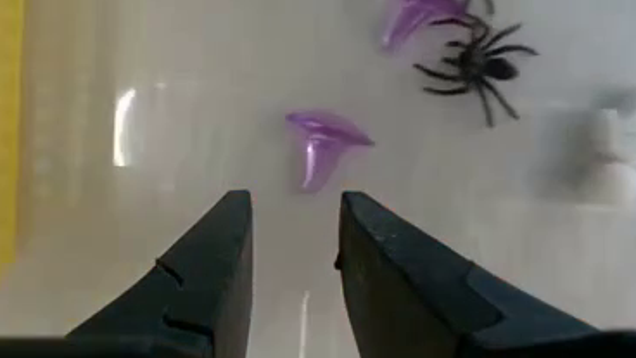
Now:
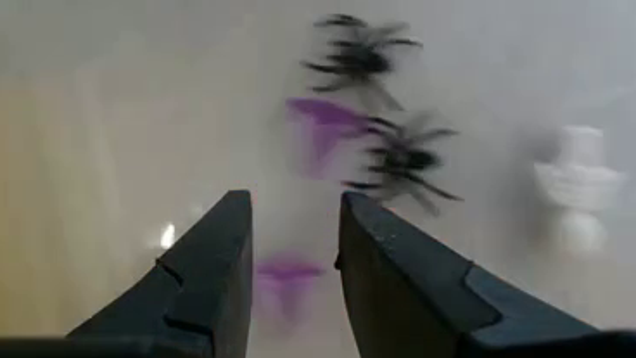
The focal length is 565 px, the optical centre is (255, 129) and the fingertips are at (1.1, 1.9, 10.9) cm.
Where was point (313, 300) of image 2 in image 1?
[350, 167]
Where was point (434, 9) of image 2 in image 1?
out of view
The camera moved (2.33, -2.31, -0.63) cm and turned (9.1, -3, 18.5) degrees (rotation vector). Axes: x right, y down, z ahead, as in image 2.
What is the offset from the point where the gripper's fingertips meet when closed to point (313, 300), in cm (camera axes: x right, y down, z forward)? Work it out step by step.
In image 1: (350, 167)
Lens distortion: small
Without the rotation = (350, 167) rotated by (-9.1, 3, -18.5) degrees = (404, 220)
Parallax in x = 404 - 313 = 91 px
Pixels from centre = 404 - 255 = 149 px
Depth = (focal length × move right - pixels from centre × move ahead) / parallax = (565 × 2.33 - 149 × (-0.63)) / 91 = (1316.45 - (-93.87)) / 91 = 1410.32 / 91 = 15.5 cm
Right of the camera = (x - centre x) × depth / focal length = (313 - 255) × 15.5 / 565 = 1.6 cm
Down from the camera = (y - centre y) × depth / focal length = (300 - 129) × 15.5 / 565 = 4.7 cm
From the fingertips = (right, down, depth) - fingertips = (1.6, 4.7, 15.5) - (1.1, 1.9, 10.9) = (0.5, 2.8, 4.6) cm
Between the fingers? no
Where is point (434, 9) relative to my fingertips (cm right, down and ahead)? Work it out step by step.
In image 1: out of view, so can't triangulate
Estimated depth ≈ 17.1 cm
Right of the camera = (x - centre x) × depth / focal length = (434 - 255) × 17.1 / 565 = 5.4 cm
Down from the camera = (y - centre y) × depth / focal length = (9 - 129) × 17.1 / 565 = -3.6 cm
From the fingertips = (right, down, depth) - fingertips = (5.4, -3.6, 17.1) - (1.1, 1.9, 10.9) = (4.3, -5.5, 6.2) cm
Between the fingers? no
